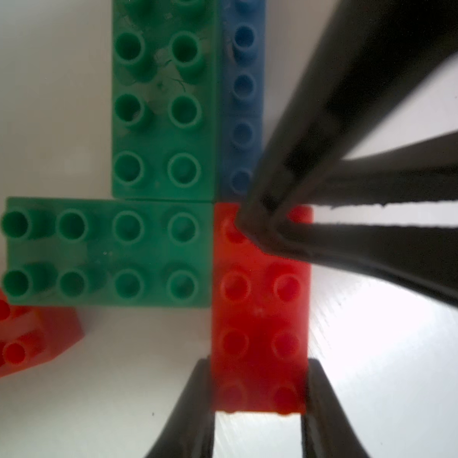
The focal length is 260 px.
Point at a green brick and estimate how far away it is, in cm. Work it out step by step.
Pixel: (90, 252)
Edge pixels: (7, 250), (211, 256)
Size in the image = √((211 - 7)² + (256 - 250)²) = 204 px
True size ≈ 6.7 cm
Distance from the camera = focal length · true size / size in the image = 260 · 6.7 / 204 = 8.5 cm
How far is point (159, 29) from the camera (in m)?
0.083
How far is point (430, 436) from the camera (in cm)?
12.4
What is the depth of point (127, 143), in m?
0.084
